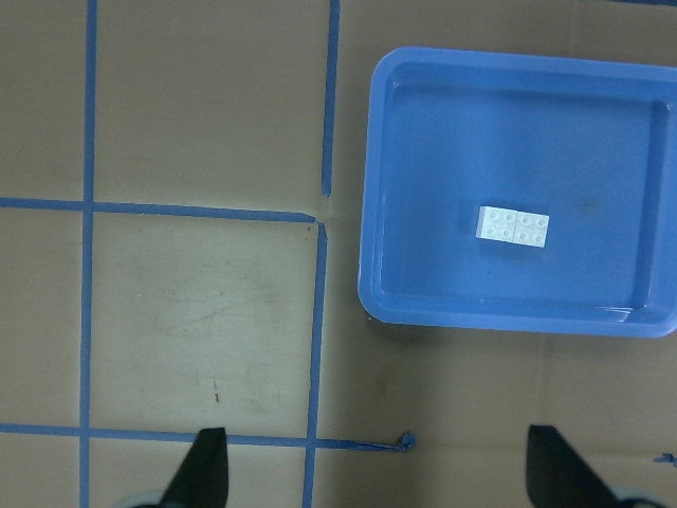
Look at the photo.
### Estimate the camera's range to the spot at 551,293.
51.2 centimetres

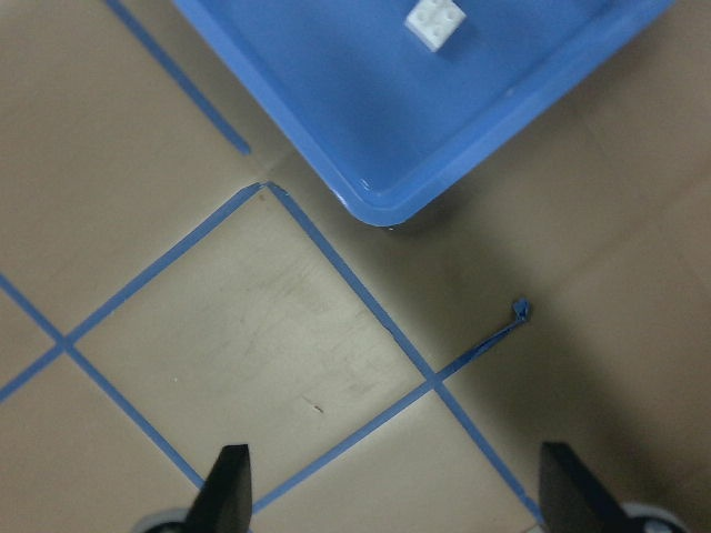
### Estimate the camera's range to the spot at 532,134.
43.0 centimetres

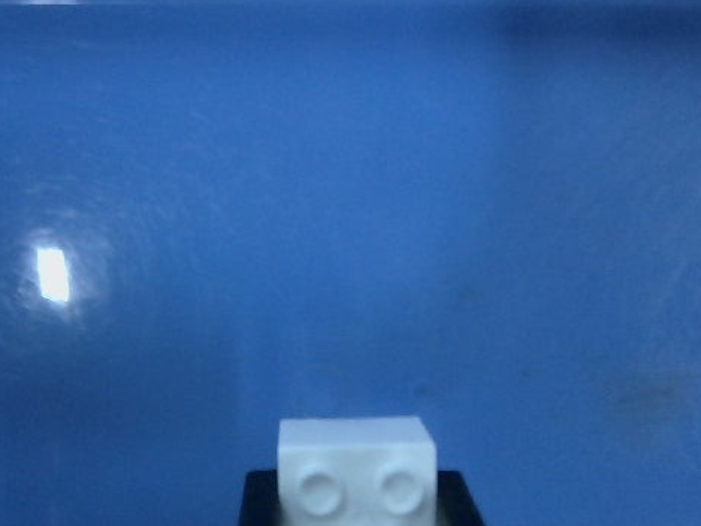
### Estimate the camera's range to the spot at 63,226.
18.7 centimetres

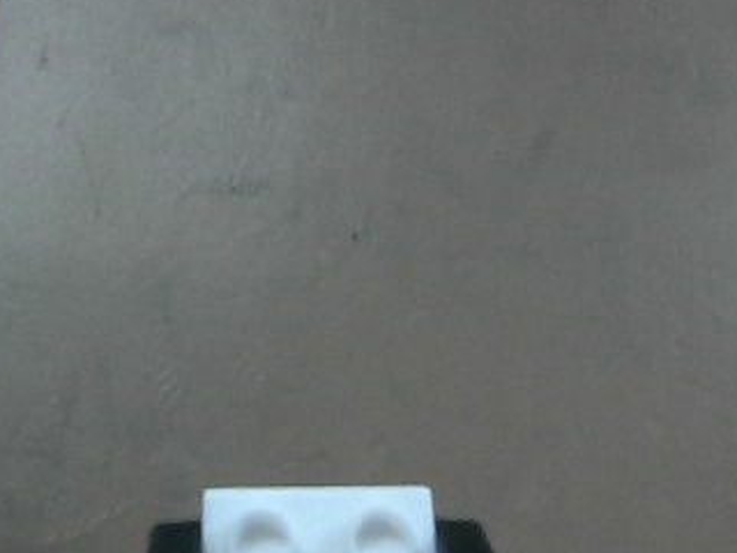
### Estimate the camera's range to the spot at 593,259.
20.1 centimetres

